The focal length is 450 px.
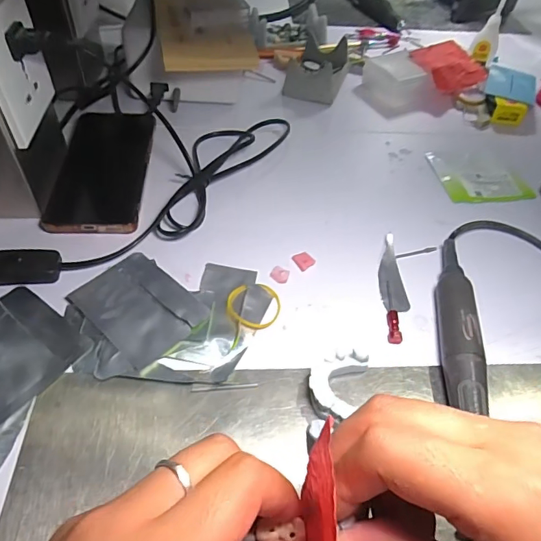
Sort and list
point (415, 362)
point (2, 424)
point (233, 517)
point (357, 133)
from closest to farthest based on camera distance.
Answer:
point (233, 517)
point (2, 424)
point (415, 362)
point (357, 133)

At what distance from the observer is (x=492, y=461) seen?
15.1 centimetres

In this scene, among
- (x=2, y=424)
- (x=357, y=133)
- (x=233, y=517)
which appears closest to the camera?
(x=233, y=517)

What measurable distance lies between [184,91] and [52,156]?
173 mm

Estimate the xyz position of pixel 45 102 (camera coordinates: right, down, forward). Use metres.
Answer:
(-0.190, -0.142, 0.378)

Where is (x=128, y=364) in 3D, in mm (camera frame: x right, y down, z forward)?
(-96, 64, 303)

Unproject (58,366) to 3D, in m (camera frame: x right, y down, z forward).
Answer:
(-0.142, 0.064, 0.299)

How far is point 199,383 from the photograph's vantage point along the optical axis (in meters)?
0.299

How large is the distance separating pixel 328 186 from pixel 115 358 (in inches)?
10.25

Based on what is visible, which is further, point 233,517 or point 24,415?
point 24,415

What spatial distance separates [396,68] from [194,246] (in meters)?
0.357

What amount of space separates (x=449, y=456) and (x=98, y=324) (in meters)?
0.248

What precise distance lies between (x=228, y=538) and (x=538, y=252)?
37.1 centimetres

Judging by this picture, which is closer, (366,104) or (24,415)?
(24,415)

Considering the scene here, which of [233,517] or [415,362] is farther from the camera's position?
[415,362]

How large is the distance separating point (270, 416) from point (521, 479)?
6.60 inches

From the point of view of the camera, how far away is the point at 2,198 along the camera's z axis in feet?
1.243

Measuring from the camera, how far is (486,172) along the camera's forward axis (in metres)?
0.470

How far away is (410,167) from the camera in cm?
47.4

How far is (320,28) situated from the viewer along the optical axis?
2.051 feet

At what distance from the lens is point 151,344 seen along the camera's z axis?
0.312 m

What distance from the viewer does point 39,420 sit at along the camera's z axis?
277 mm

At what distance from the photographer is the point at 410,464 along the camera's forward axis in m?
0.155
